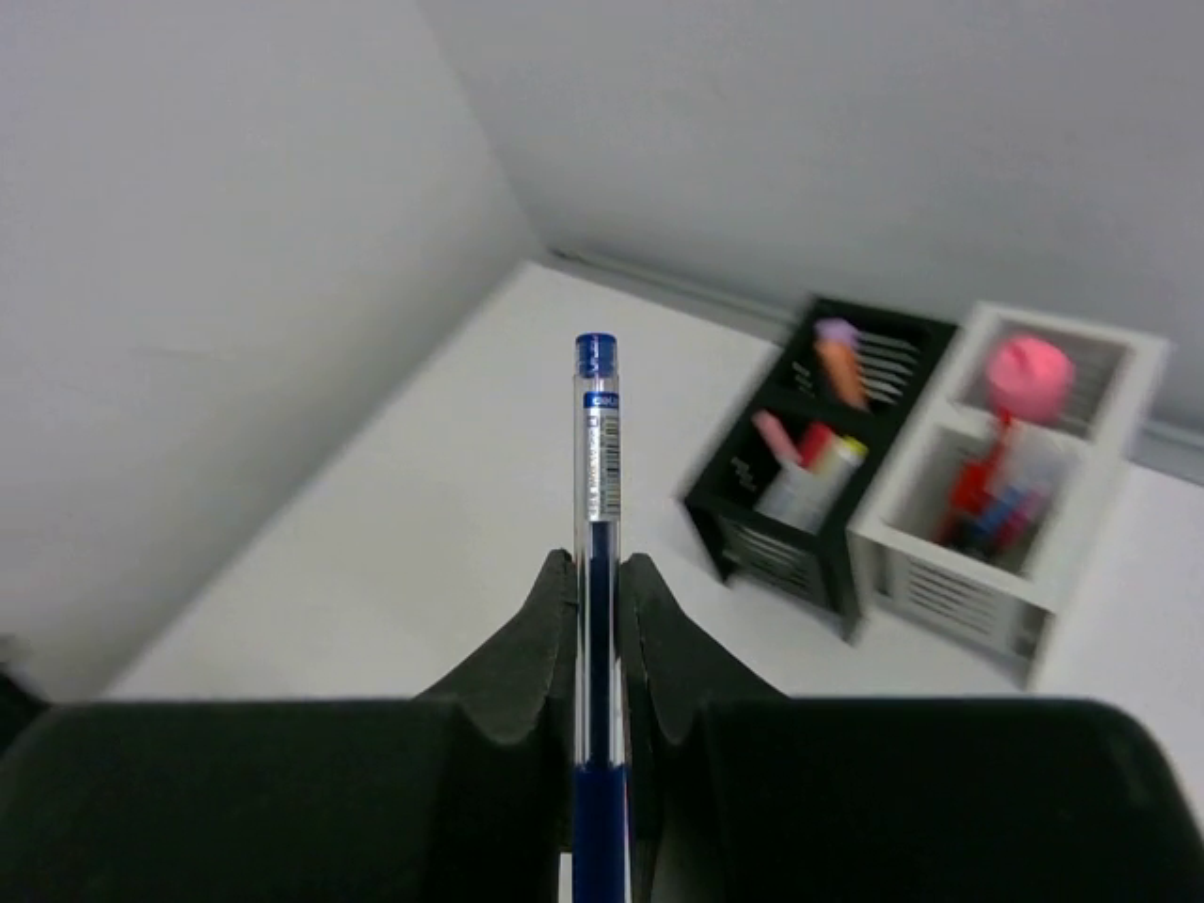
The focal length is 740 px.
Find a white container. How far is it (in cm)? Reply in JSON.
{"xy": [1001, 606], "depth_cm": 39.4}
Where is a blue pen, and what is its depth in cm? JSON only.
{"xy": [599, 873], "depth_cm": 11.9}
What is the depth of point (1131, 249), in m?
0.481
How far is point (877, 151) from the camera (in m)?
0.552
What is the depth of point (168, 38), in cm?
64.3
